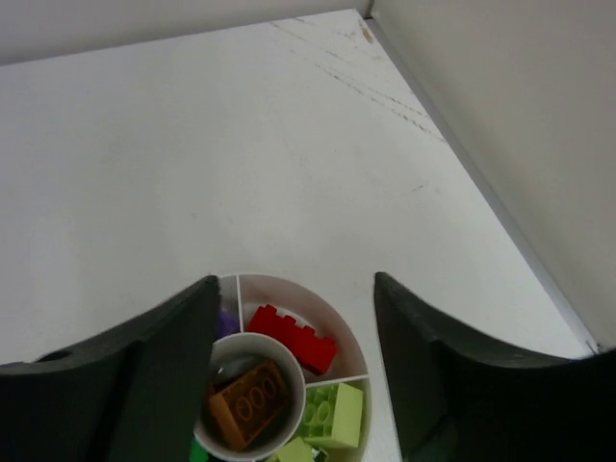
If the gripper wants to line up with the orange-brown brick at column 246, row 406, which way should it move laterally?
left
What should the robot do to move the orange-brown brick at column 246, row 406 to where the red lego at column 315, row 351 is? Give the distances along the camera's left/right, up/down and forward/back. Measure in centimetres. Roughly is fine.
4 right; 2 up; 4 forward
